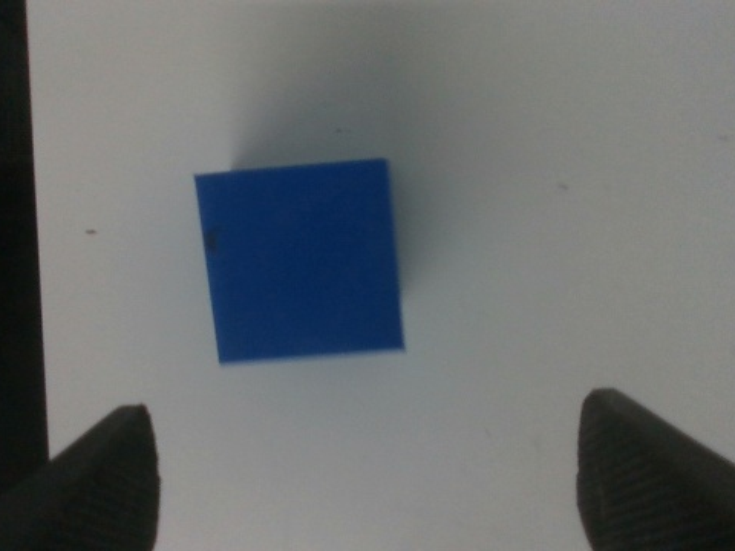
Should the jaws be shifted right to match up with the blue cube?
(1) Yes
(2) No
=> (2) No
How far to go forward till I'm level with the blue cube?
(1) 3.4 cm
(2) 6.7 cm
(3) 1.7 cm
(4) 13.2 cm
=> (2) 6.7 cm
